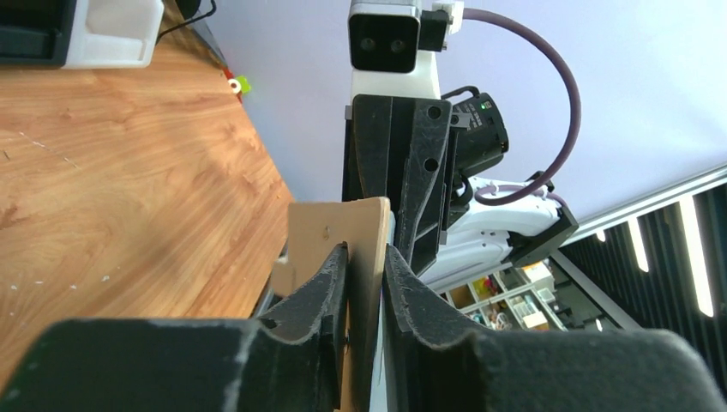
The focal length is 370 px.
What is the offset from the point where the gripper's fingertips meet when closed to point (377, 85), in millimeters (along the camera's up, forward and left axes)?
(98, 90, -6)

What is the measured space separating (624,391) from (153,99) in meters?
0.51

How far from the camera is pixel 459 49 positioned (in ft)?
2.32

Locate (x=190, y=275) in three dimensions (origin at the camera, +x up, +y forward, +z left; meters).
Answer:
(-0.066, 0.368, 0.179)

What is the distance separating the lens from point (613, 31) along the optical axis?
694mm

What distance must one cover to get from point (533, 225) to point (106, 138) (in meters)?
0.48

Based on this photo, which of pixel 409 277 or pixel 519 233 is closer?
pixel 409 277

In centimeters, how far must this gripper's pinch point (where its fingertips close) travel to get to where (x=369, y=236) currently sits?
1.9

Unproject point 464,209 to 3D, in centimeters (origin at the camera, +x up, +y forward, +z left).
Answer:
(0.1, 38.3, -9.7)

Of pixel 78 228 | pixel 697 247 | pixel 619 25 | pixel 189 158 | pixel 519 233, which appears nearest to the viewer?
pixel 78 228

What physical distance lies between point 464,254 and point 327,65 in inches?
17.89

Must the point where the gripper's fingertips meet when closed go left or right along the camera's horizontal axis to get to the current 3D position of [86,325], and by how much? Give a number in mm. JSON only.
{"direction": "left", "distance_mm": 25}

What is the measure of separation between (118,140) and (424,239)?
31.2 centimetres

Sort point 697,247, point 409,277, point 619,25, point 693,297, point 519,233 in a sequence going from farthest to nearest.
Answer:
point 693,297, point 697,247, point 619,25, point 519,233, point 409,277

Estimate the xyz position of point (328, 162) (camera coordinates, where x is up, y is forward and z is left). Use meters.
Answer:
(0.100, 0.790, 0.088)

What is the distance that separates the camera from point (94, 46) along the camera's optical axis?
30.5 cm

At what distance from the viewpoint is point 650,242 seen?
3.66 meters

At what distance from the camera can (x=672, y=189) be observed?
0.80m

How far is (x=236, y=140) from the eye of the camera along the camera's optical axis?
1.991 ft

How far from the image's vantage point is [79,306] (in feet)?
0.82

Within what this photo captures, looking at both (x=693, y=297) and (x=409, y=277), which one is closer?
(x=409, y=277)

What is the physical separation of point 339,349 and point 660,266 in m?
4.58

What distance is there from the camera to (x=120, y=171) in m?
0.34

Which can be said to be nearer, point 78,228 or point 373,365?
point 373,365

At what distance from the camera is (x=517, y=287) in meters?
5.01

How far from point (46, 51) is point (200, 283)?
0.752 ft

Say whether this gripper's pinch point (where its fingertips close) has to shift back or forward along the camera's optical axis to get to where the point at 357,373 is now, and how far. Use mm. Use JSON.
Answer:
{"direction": "back", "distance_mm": 28}
